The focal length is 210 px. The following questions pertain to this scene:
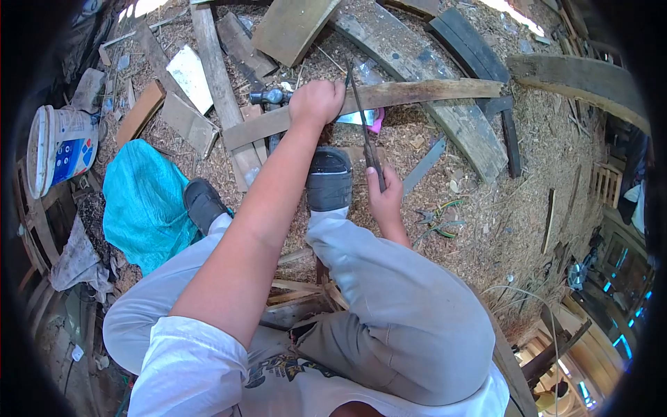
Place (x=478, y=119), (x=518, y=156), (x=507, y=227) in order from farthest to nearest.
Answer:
1. (x=507, y=227)
2. (x=518, y=156)
3. (x=478, y=119)

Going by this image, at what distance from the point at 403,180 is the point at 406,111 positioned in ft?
0.617

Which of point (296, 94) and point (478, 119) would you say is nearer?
point (296, 94)

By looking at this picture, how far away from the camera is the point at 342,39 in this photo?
0.366m

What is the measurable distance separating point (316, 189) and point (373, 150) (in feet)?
0.498

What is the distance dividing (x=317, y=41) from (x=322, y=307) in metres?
0.633

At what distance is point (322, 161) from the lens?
0.454 metres

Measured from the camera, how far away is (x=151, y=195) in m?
0.401

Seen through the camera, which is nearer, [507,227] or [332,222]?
[332,222]

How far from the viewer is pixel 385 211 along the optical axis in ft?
1.349

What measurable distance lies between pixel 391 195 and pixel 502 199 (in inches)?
20.13

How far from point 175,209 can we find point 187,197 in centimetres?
5.2

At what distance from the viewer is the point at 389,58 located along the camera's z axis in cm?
36.0

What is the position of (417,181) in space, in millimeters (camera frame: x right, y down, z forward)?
(231, -95, 572)

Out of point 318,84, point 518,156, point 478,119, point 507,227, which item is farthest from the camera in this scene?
point 507,227

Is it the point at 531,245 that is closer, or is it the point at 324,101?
the point at 324,101

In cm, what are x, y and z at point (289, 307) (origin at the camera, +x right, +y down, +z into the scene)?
(-11.8, 23.0, 48.7)

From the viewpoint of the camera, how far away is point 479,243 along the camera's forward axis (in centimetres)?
63.7

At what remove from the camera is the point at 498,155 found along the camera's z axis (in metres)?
0.463

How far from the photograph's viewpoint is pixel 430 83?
36.8cm

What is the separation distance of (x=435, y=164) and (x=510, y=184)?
1.097 ft

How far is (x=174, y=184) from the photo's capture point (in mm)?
475

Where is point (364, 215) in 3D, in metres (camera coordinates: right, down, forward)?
(0.078, 0.002, 0.605)
